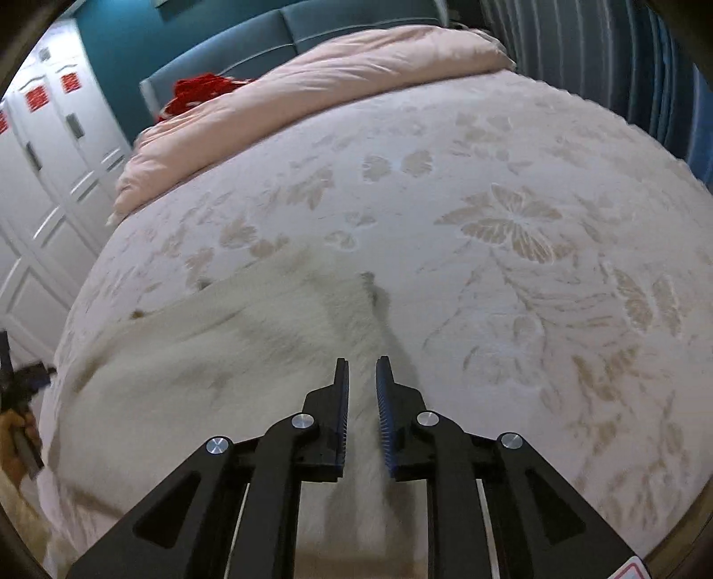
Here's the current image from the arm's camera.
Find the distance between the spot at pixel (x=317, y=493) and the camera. 5.6 inches
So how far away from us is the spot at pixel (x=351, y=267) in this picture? 10.0 inches
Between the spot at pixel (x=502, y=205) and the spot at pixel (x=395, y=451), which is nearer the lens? the spot at pixel (x=395, y=451)
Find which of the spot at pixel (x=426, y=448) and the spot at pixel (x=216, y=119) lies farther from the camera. the spot at pixel (x=216, y=119)
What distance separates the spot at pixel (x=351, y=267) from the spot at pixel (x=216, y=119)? 29.9 inches
